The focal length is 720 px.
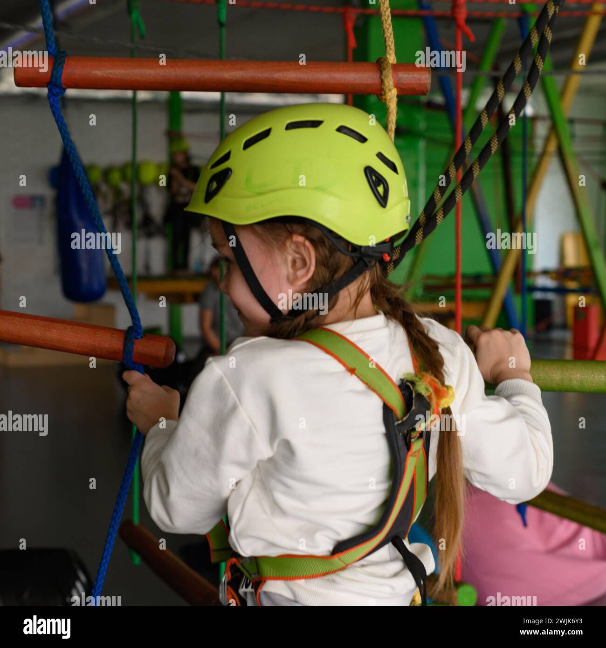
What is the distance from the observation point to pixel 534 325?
10.1 meters

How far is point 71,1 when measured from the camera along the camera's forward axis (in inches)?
203

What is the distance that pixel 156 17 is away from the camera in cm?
633

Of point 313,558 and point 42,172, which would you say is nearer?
point 313,558

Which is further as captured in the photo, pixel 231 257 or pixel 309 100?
pixel 309 100

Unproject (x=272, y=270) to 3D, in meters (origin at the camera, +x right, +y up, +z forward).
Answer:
(-0.04, 0.06, 0.85)

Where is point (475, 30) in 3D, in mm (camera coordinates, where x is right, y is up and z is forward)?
(1608, 2745, 6703)

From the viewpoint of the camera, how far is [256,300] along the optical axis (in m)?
0.87

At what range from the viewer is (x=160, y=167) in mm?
9758

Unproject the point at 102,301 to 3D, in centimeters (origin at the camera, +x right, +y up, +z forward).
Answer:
(-266, 29, 952)

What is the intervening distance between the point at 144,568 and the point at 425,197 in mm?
4226

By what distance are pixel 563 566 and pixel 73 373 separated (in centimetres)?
596

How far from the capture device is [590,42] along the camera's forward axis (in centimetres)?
276

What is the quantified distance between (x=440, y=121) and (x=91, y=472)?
7992 millimetres

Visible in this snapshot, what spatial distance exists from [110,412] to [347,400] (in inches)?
187

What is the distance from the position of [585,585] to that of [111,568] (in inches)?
68.1

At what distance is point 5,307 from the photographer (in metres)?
8.95

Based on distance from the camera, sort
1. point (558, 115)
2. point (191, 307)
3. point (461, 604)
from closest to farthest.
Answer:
1. point (461, 604)
2. point (558, 115)
3. point (191, 307)

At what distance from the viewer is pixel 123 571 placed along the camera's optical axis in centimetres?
279

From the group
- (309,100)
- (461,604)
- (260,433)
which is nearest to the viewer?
(260,433)

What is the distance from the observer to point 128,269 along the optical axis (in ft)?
32.8

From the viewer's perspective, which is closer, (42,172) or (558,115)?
(558,115)

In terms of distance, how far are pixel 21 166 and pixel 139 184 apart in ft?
5.09
